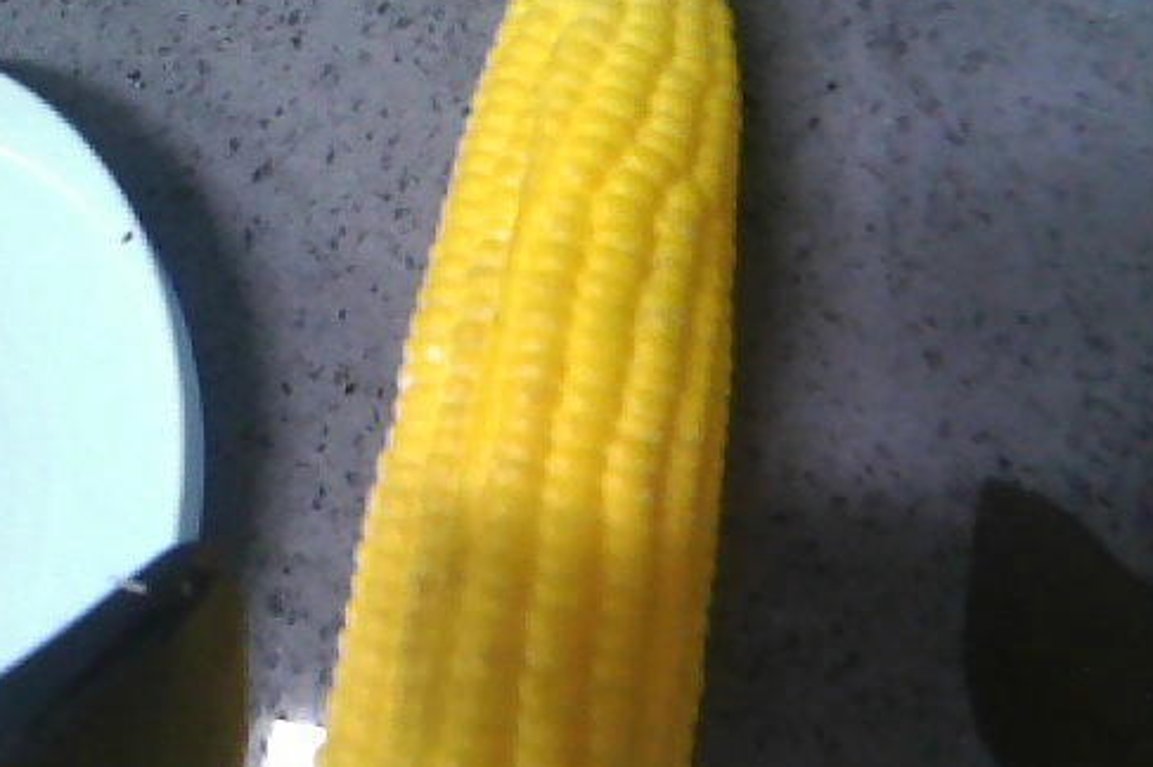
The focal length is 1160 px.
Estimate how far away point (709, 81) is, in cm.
17.5
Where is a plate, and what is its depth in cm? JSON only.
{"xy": [20, 420], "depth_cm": 22.4}
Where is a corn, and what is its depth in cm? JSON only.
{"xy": [519, 680], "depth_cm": 14.6}
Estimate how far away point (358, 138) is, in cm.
22.6
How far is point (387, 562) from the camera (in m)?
0.157
